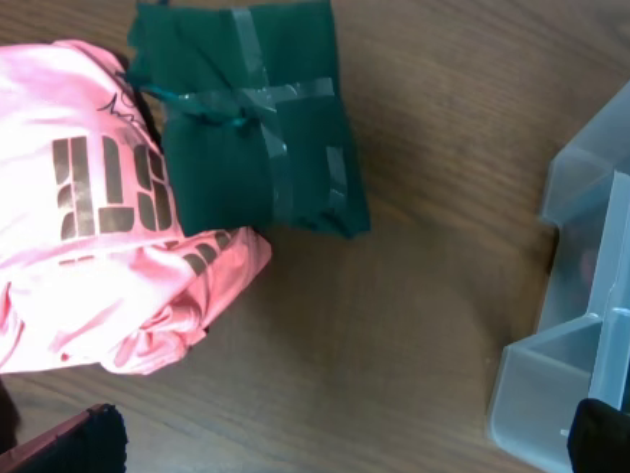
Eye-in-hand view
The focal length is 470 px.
1. If you faced the camera, which of your ears, left or right, would be farther from the pink garment @ column 98, row 289?
Left.
2. Which way should a virtual pan shift the view, left or right, so that the dark green garment @ column 192, row 59 drifts toward the edge?
Right.
